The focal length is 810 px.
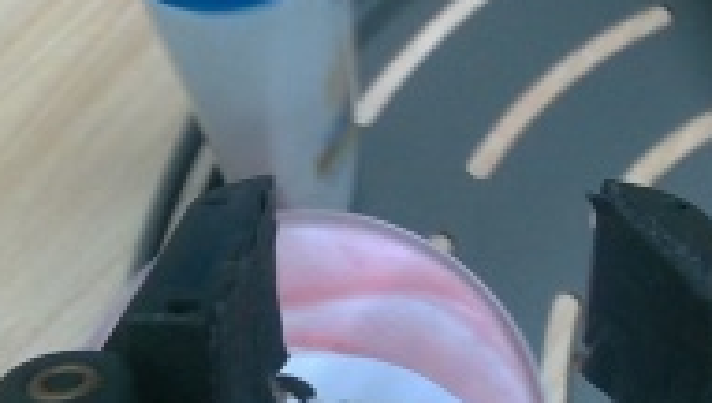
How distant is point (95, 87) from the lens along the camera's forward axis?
10.53 inches

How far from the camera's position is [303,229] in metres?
0.167

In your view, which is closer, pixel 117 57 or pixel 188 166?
pixel 188 166

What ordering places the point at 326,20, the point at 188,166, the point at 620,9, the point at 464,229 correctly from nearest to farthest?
the point at 326,20 → the point at 188,166 → the point at 464,229 → the point at 620,9

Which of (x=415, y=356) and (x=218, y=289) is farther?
(x=415, y=356)

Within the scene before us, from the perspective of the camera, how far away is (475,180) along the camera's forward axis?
9.67 inches

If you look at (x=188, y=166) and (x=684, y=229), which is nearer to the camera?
(x=684, y=229)

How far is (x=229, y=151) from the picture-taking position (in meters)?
0.158

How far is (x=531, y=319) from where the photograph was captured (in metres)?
0.229

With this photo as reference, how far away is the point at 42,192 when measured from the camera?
255 mm

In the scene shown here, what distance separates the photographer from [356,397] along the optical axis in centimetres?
15.4

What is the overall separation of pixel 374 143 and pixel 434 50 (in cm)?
3.8

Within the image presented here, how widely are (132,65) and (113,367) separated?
21.1 centimetres

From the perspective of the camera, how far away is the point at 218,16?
0.395 ft

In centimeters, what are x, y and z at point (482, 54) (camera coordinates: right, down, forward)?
(4.1, -4.7, 26.1)

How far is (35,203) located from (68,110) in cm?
3.3

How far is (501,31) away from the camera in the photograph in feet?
0.866

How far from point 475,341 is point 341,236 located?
1.34 inches

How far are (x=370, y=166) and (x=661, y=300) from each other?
0.165 m

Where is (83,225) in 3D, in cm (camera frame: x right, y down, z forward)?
(-8.4, 0.8, 25.0)

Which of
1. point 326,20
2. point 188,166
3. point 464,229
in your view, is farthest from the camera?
point 464,229

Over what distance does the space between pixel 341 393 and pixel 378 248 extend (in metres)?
0.030

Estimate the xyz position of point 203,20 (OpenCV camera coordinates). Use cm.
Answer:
(-2.3, -2.7, 12.1)
